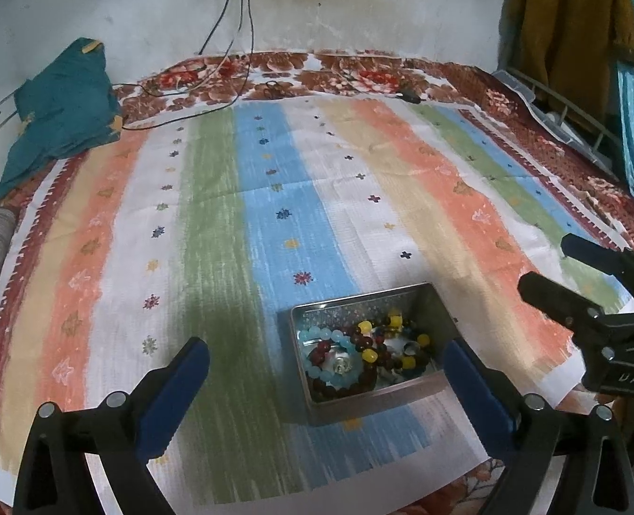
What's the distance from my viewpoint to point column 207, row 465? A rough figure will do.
Around 192 mm.
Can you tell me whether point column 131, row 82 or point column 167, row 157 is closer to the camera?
Point column 167, row 157, I think.
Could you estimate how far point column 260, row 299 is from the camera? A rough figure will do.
Depth: 316 mm.
